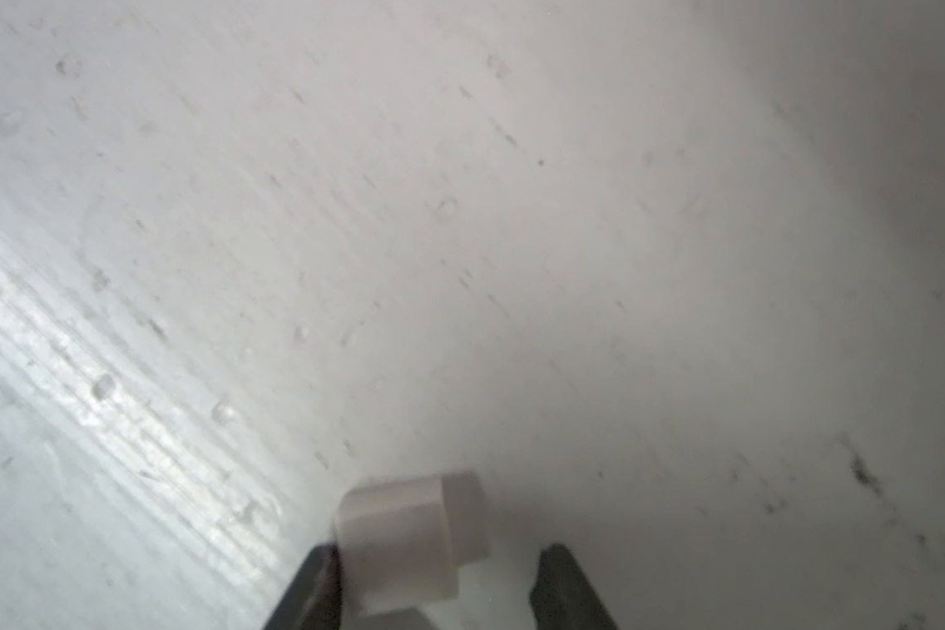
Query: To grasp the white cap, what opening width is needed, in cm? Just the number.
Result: 2.5
